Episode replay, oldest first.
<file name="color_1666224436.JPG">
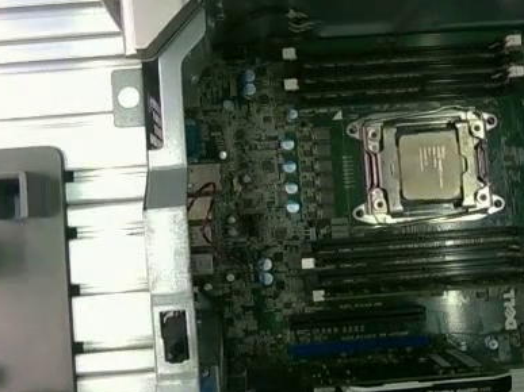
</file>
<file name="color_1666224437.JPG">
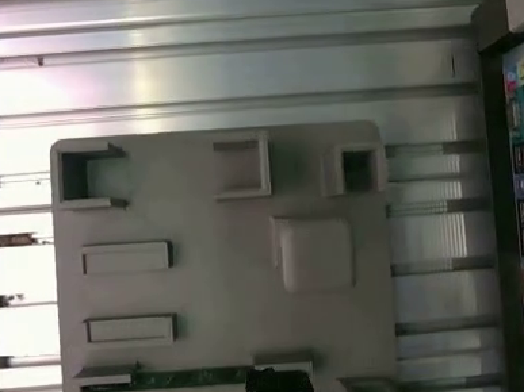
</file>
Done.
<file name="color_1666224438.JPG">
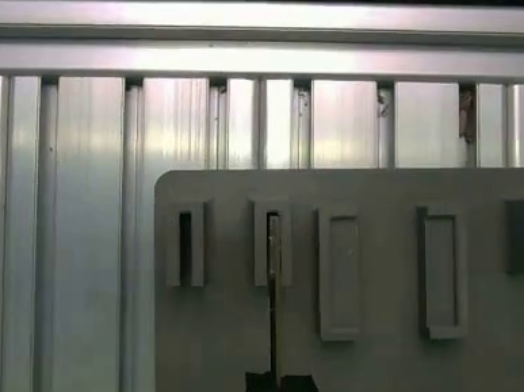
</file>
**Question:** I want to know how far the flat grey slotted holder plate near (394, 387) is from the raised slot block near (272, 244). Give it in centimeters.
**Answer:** approximately 8.8 cm

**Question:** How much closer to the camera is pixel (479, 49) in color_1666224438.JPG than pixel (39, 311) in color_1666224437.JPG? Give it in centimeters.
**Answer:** 8.7 cm

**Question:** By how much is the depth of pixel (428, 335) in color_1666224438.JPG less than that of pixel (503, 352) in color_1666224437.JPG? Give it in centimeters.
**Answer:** 12.3 cm

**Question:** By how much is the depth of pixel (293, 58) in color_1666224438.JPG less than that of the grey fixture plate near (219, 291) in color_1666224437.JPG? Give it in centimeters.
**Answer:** 9.2 cm

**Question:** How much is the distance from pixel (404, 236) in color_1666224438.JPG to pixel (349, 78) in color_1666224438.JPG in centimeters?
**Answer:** approximately 7.8 cm

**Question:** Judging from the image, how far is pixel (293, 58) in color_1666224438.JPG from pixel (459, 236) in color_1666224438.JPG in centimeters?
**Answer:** approximately 11.1 cm

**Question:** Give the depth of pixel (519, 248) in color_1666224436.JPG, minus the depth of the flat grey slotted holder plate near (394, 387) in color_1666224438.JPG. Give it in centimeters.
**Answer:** 11.2 cm

